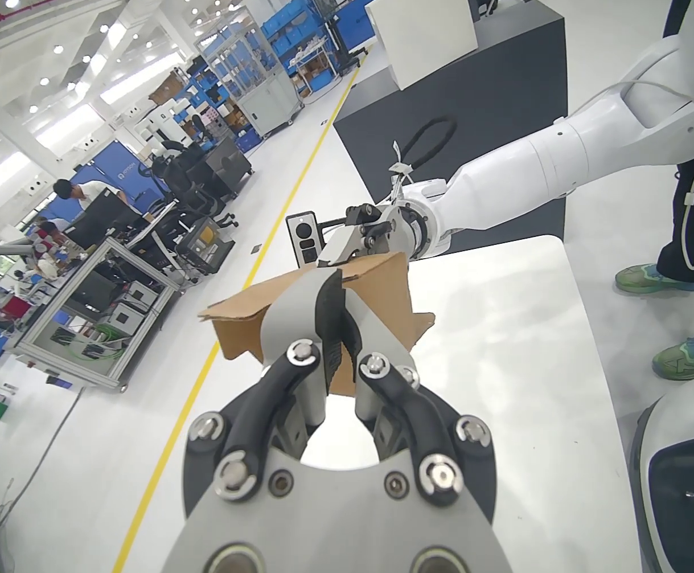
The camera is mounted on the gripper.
Q: At what distance from the camera does the point at (352,74) appear? Roughly is fine.
A: Approximately 5.5 m.
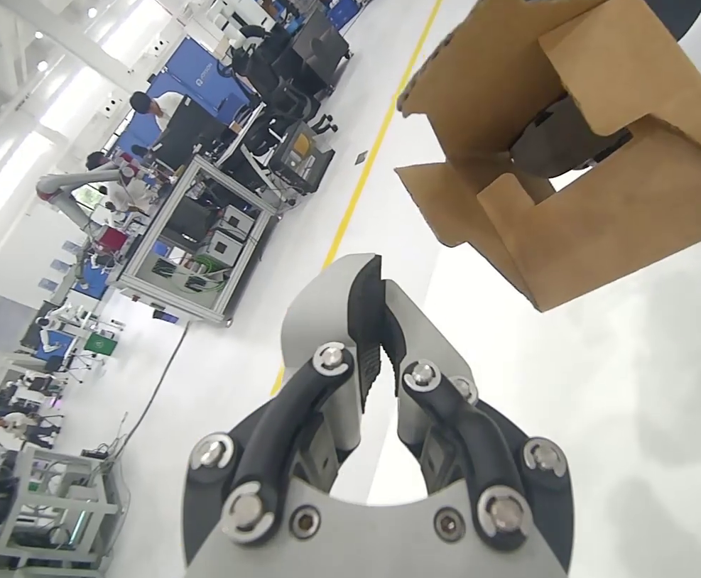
Q: At what distance from the camera does the point at (234,236) appear? Roughly is fine.
A: Approximately 3.1 m.
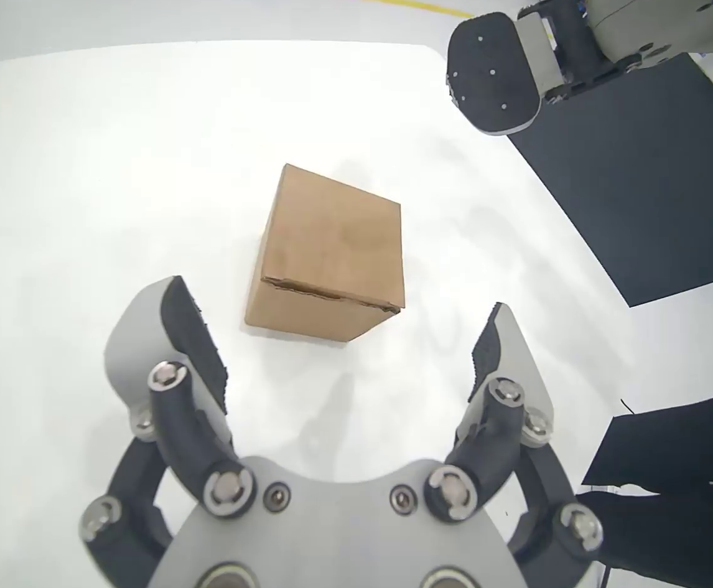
Q: At what distance from the camera does the point at (366,228) appear? Roughly is fine.
A: Approximately 0.2 m.
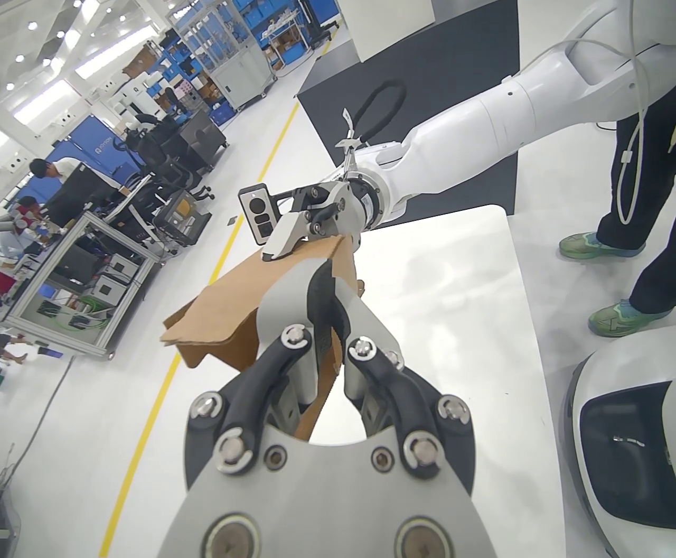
Q: At what distance from the camera does the point at (189,216) appear? Roughly is fine.
A: Approximately 2.8 m.
